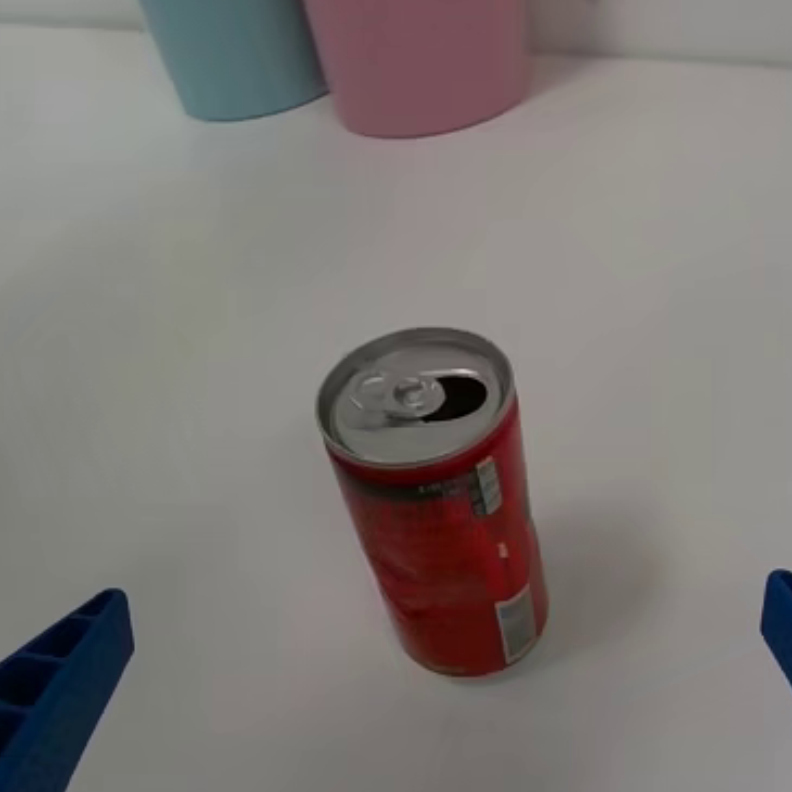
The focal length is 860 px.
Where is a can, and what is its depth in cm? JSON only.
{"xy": [428, 456], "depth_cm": 20.6}
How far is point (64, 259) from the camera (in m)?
0.534
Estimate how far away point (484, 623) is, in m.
0.251
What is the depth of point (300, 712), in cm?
27.0
